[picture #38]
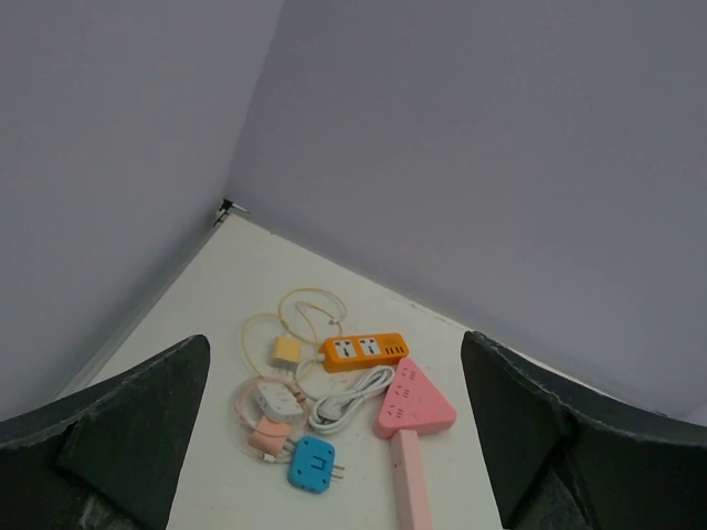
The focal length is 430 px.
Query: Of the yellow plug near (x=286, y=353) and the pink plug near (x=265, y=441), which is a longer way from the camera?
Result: the yellow plug
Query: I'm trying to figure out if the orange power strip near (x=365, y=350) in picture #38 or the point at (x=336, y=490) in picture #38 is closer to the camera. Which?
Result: the point at (x=336, y=490) in picture #38
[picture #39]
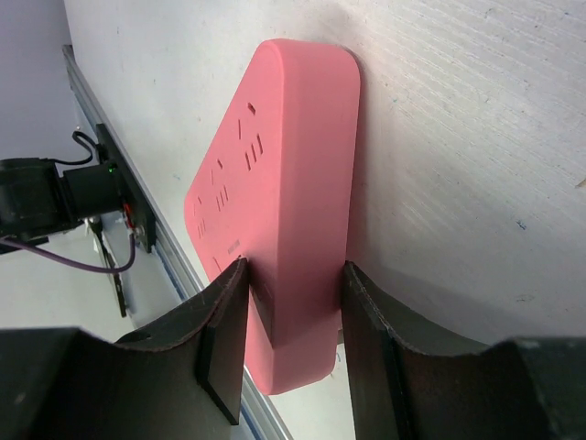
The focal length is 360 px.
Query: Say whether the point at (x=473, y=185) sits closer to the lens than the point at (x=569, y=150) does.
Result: no
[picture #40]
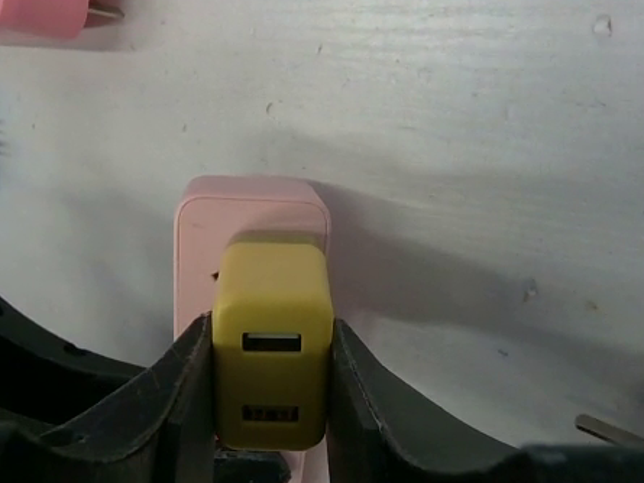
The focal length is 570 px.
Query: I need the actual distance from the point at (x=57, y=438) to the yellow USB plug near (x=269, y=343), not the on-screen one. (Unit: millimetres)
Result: 56mm
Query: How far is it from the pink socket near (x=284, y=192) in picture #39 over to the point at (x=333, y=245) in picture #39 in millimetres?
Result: 28mm
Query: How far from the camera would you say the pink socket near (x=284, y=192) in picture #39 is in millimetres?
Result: 115mm
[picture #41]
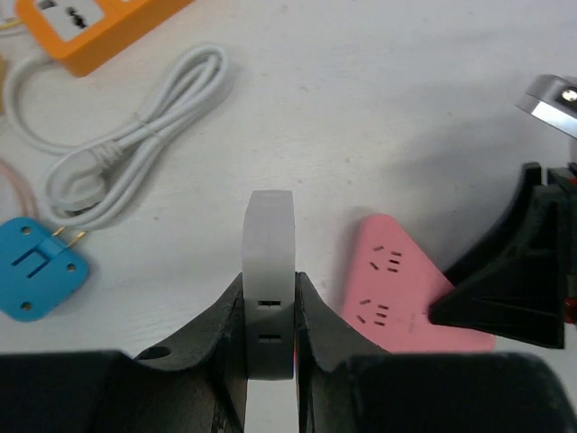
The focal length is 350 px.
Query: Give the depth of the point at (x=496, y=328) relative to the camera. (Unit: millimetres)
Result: 237mm
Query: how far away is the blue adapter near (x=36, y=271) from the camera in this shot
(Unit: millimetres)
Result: 244mm
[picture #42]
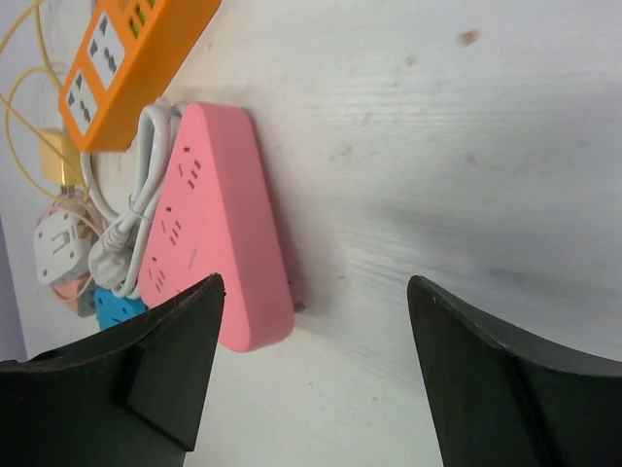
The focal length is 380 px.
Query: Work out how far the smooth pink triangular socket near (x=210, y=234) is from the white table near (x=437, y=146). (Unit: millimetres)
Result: 121mm
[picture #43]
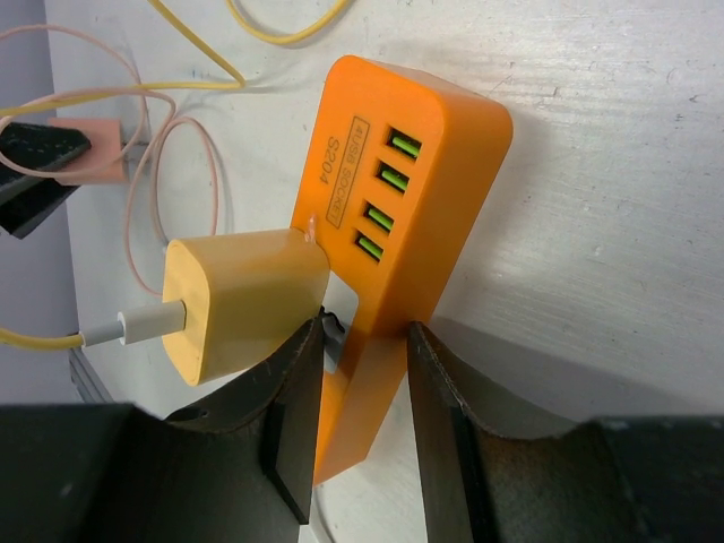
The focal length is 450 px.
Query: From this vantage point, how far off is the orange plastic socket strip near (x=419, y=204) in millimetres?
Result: 116mm
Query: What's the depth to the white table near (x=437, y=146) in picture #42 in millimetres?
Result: 166mm
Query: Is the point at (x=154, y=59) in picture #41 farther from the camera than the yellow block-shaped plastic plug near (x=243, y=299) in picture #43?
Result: yes
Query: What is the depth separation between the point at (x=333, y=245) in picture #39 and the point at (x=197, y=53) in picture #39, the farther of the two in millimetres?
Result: 90mm
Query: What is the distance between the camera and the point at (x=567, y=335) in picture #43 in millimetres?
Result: 122mm
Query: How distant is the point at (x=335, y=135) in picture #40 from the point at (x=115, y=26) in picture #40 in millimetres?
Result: 118mm
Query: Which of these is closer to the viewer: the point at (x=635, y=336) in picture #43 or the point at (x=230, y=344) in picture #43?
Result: the point at (x=635, y=336) in picture #43
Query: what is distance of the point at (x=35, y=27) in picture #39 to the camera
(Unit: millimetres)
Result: 541mm
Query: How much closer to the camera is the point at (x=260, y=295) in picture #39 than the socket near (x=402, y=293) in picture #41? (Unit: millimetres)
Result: 127mm
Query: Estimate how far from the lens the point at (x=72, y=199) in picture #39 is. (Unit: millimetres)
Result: 418mm
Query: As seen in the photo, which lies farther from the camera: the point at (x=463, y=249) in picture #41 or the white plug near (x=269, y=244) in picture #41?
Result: the point at (x=463, y=249) in picture #41
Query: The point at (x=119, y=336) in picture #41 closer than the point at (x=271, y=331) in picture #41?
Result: no
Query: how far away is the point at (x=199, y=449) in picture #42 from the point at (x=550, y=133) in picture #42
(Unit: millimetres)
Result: 352mm
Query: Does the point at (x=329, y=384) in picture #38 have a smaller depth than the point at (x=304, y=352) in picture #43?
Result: no
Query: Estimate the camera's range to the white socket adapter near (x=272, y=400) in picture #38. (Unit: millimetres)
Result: 579mm
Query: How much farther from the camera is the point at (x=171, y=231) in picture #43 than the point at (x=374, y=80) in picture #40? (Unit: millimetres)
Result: 139mm
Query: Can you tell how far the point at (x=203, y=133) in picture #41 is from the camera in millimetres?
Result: 281mm
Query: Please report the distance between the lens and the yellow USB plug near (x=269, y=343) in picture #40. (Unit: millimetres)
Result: 119mm
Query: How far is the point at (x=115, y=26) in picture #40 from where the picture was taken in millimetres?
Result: 233mm
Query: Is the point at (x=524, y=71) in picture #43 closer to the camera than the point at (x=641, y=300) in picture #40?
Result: yes
